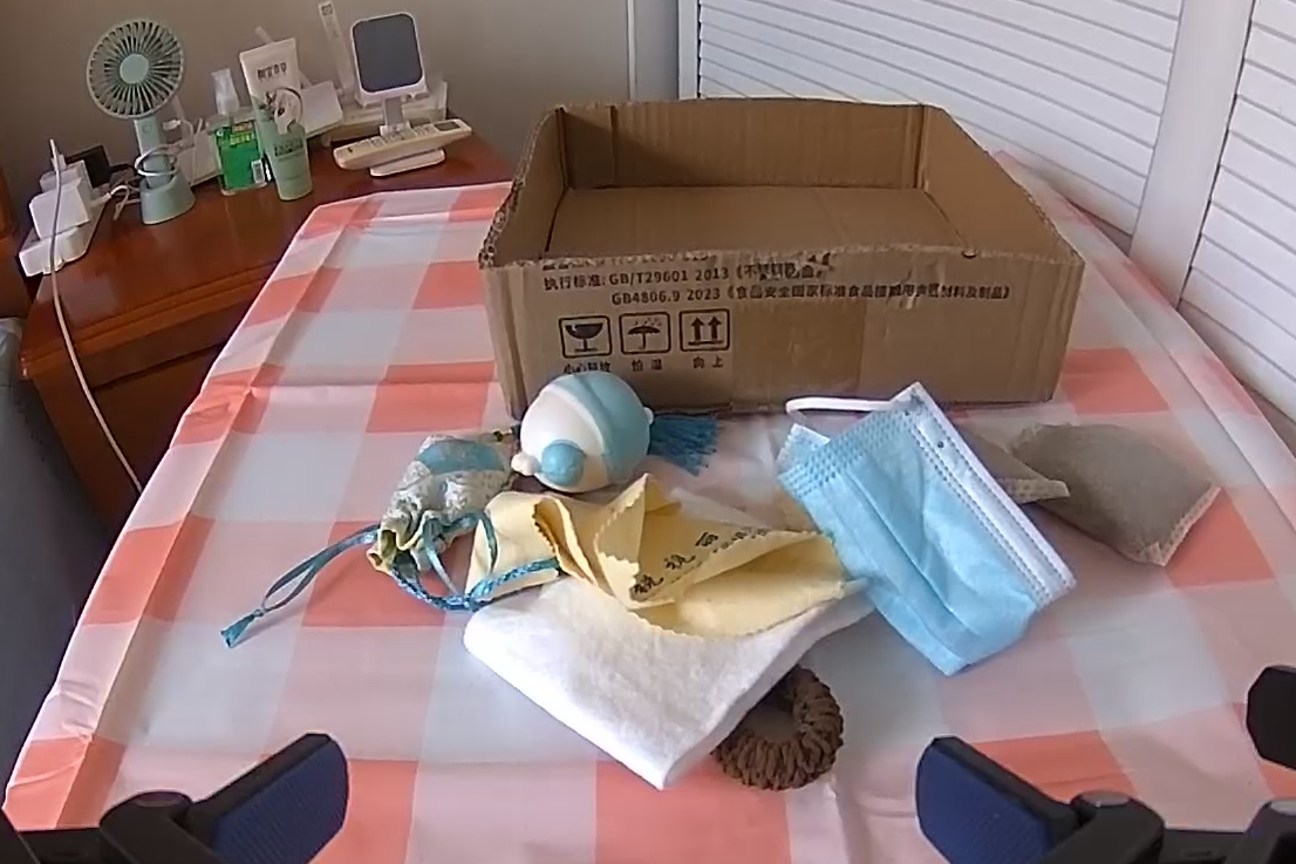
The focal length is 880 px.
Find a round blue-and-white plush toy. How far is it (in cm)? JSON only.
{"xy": [587, 423], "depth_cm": 32.2}
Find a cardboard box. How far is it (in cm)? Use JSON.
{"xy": [731, 254], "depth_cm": 32.6}
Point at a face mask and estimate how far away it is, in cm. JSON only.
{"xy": [959, 571], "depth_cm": 26.8}
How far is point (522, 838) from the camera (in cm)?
24.3
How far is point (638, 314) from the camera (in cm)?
34.3
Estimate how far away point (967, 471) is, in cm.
27.4
